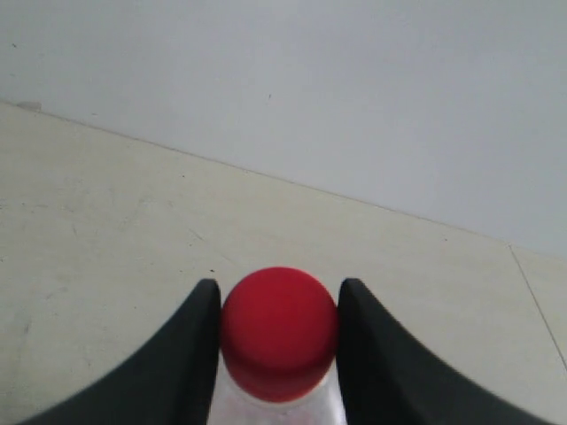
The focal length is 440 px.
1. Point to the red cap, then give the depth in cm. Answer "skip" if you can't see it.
(279, 332), 10.4 cm
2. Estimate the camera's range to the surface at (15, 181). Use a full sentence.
Measured from the camera, the surface at (15, 181) is 37.1 cm away.
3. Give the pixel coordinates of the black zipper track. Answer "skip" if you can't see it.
skip
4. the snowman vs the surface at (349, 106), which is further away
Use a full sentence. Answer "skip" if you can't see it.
skip
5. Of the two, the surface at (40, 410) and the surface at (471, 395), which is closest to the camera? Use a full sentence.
From the camera's viewpoint, the closer of the surface at (40, 410) and the surface at (471, 395) is the surface at (471, 395).
